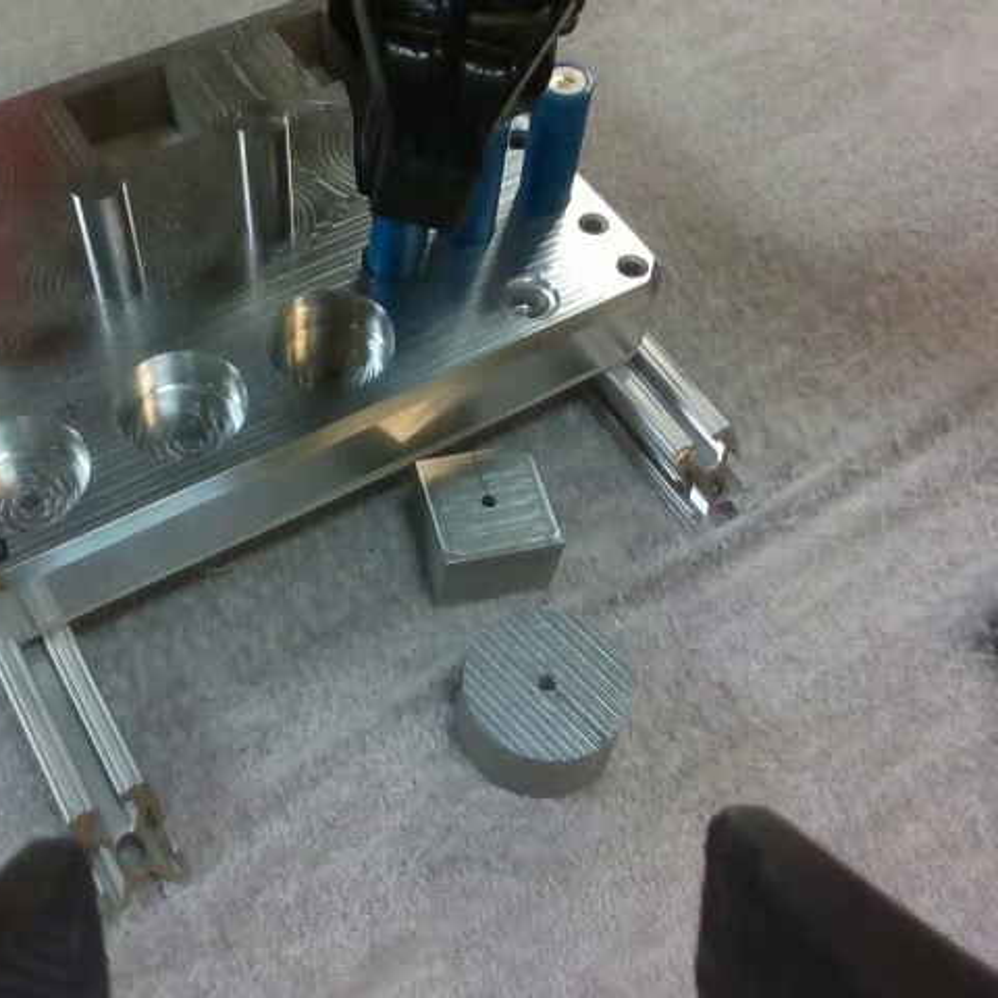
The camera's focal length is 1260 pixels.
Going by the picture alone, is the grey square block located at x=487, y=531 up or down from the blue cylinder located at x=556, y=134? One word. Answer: Down.
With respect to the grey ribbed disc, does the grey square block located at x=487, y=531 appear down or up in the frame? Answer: Up.
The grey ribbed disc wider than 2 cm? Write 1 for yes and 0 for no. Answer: 1
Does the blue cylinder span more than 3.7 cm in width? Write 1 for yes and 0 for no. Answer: 0
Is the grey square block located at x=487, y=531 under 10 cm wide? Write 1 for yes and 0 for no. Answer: 1
